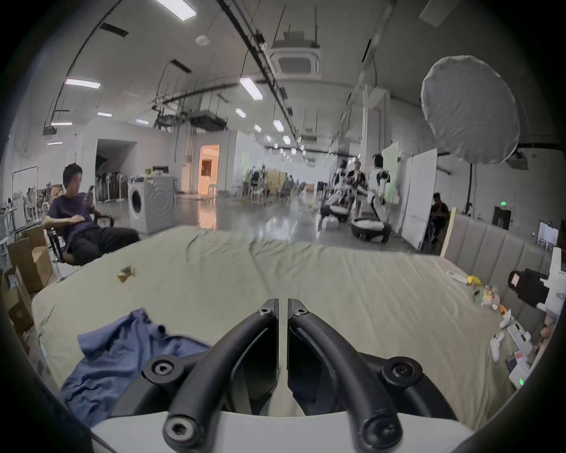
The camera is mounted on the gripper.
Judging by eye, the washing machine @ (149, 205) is 1.8 metres from the camera.
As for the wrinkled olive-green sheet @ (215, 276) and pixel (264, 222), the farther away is pixel (264, 222).
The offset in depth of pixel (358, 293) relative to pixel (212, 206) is -4.3 metres.
